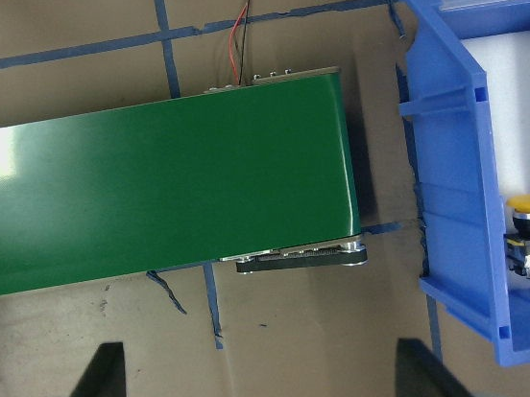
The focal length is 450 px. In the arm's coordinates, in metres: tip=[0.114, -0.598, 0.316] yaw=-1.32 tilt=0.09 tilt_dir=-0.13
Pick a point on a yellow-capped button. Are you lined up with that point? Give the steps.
Yellow-capped button: pixel (516, 203)
Going straight down, the gripper lands at: (230, 245)
Offset right in the picture: about 0.282 m
Offset up in the picture: about 0.032 m
Picture right, in the arm's axes = (cos(yaw), sin(yaw)) = (cos(-1.32), sin(-1.32)) = (0.248, -0.969)
Picture up, in the arm's axes = (-sin(yaw), cos(yaw)) = (0.969, 0.248)
Move = offset right * picture right + offset up * picture up = 0.282 * (0.248, -0.969) + 0.032 * (0.969, 0.248) = (0.101, -0.265) m
Goal = tip + move = (0.114, -0.598) + (0.101, -0.265) = (0.215, -0.863) m
Length of the move = sqrt(0.101^2 + (-0.265)^2) = 0.284 m
Lined up (within 0.02 m)? 0.284 >= 0.02, so no
